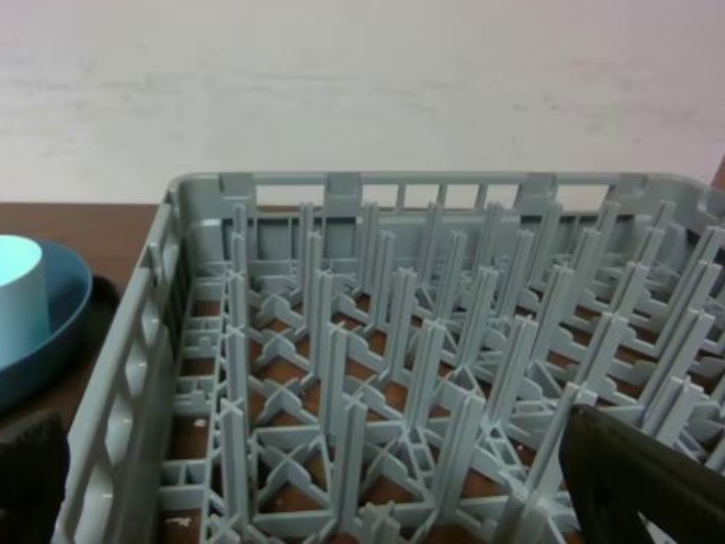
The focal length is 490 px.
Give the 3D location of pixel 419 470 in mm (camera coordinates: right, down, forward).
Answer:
(30, 109, 273)

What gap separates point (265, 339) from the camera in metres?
0.362

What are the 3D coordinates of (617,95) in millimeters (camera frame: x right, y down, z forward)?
(293, -205, 597)

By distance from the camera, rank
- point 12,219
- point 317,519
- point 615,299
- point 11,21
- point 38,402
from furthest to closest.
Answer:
point 12,219 > point 11,21 > point 615,299 > point 38,402 > point 317,519

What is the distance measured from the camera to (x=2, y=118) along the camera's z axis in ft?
1.695

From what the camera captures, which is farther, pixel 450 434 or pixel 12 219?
pixel 12 219

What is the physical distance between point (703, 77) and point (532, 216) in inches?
11.99

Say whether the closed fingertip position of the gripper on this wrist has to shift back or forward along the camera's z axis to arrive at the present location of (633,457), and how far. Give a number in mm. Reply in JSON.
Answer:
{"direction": "back", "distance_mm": 18}

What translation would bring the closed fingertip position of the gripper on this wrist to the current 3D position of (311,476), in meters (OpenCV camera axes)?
(-0.018, 0.079, 0.176)

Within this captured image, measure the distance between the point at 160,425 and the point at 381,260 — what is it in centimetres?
21.7

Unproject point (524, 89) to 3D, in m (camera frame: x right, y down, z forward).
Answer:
(0.184, -0.209, 0.579)

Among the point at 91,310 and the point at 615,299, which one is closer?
the point at 91,310

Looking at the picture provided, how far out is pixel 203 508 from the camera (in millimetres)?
240

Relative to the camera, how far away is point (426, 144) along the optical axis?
598 mm

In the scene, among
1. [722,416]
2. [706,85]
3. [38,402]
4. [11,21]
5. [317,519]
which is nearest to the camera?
[317,519]

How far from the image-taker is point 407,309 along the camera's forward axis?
334 mm

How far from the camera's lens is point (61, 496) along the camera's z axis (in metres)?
0.087

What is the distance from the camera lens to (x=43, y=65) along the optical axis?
19.53 inches

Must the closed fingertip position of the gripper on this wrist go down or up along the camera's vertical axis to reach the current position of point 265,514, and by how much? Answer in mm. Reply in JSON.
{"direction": "down", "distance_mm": 86}

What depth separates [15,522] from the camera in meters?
0.075

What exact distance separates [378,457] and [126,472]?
0.131m

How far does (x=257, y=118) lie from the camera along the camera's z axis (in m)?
0.556

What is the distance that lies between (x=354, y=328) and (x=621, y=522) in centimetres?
31.3

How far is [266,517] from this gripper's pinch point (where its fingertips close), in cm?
17.2

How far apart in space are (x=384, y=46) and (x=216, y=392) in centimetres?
41.3

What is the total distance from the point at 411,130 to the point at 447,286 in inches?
10.06

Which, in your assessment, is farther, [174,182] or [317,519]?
[174,182]
